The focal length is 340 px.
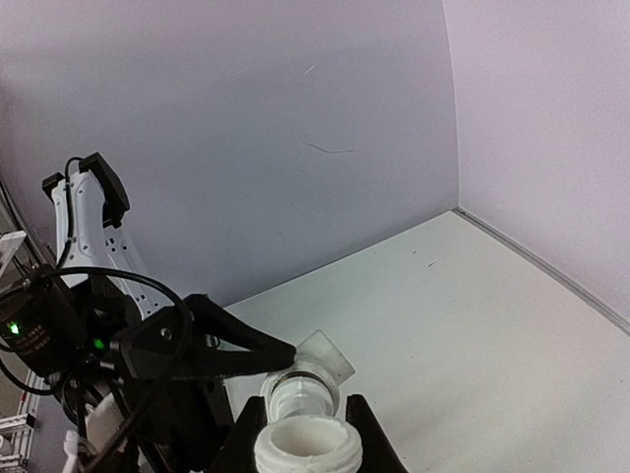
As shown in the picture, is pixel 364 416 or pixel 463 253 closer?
pixel 364 416

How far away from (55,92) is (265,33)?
16.78 inches

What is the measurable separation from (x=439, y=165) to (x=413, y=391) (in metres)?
0.613

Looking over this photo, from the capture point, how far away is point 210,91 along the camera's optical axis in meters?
0.597

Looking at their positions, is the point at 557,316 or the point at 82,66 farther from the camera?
the point at 557,316

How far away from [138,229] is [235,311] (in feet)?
0.965

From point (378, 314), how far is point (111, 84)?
2.265ft

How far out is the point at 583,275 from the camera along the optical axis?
0.563m

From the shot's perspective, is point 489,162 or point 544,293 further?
point 489,162

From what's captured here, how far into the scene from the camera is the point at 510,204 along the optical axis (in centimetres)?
73.9

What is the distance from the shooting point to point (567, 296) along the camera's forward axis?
55.5 cm

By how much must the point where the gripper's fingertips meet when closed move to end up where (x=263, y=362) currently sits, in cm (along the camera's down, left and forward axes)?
(0.7, 2.3, 5.8)

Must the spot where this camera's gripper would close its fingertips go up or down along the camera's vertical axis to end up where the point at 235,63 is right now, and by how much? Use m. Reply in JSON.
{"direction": "up", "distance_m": 0.389}

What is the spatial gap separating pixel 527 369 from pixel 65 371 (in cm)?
62.5

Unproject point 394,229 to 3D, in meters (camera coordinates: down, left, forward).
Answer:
(-0.023, -0.237, 0.911)

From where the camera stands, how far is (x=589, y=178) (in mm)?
496

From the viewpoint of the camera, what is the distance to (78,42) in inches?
17.93

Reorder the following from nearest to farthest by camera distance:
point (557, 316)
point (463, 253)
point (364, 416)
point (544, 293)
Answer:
point (364, 416) → point (557, 316) → point (544, 293) → point (463, 253)

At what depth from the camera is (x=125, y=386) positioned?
6.08 inches

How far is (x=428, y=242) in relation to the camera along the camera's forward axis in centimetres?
81.8

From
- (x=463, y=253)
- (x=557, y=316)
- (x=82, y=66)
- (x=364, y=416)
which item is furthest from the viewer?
(x=463, y=253)

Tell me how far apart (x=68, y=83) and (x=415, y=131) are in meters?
0.792

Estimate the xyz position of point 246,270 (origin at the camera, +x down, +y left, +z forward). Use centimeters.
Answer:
(7.9, 14.7, 80.6)

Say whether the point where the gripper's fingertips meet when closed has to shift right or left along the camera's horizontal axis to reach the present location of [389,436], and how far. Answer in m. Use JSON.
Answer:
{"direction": "right", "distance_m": 0.122}

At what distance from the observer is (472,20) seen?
2.021ft

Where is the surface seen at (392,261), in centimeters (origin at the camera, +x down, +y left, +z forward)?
(5.7, -20.2, 79.5)

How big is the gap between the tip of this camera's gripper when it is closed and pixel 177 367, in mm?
91
